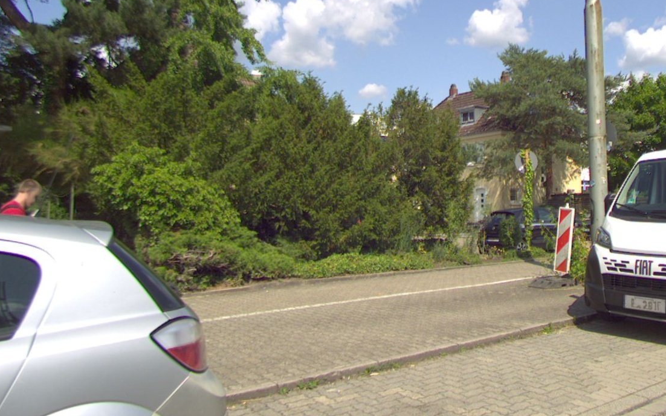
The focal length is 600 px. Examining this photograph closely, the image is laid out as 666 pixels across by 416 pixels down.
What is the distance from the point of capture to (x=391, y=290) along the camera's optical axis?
9345mm

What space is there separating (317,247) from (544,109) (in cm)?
2239

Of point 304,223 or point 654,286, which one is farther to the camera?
point 304,223

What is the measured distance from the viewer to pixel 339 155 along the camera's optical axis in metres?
13.5

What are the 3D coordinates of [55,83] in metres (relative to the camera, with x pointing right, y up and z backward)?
(-8.64, 3.81, -19.92)

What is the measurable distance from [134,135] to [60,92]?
10672 mm

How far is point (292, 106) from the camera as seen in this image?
13538 mm

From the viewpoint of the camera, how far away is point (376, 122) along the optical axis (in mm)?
16093

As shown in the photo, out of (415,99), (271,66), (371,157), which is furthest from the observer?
(271,66)

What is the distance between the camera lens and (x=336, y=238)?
13.1m

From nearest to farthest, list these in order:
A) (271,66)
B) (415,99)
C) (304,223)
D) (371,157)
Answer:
(304,223) → (371,157) → (415,99) → (271,66)

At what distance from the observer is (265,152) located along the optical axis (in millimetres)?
12513

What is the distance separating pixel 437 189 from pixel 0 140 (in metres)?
9.47

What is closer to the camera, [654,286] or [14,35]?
[654,286]

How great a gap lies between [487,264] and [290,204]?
175 inches

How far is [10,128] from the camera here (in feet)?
38.7

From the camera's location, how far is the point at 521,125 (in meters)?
34.3

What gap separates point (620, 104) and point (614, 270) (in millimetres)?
36399

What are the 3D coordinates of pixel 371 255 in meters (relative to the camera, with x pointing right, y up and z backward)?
(0.79, -0.92, -12.11)

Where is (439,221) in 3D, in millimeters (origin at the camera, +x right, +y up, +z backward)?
(2782, -338, -15493)

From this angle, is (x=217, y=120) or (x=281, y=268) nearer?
(x=281, y=268)

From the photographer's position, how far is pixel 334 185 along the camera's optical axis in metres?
13.8

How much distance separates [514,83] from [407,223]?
2258 centimetres
